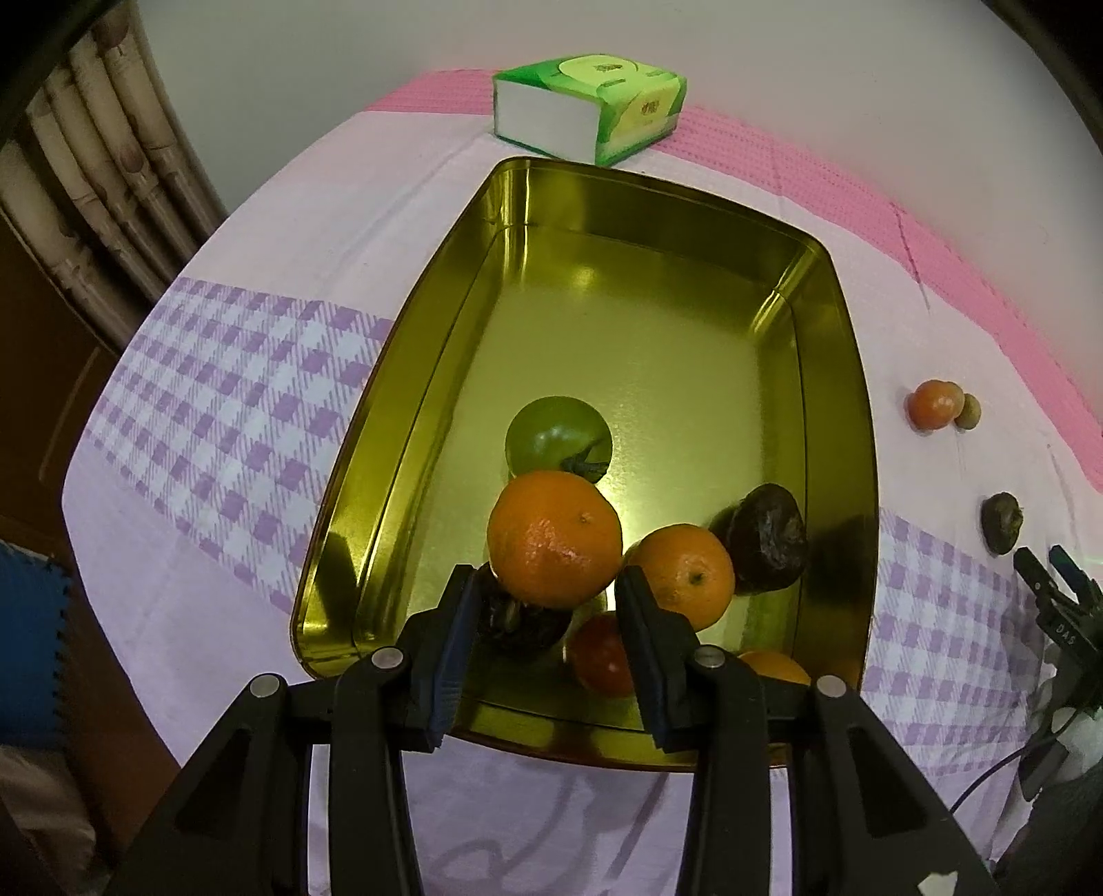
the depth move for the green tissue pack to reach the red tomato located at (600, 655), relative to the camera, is closer
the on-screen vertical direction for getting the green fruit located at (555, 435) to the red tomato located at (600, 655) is down
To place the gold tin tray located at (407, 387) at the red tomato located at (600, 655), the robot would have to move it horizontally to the right in the image.
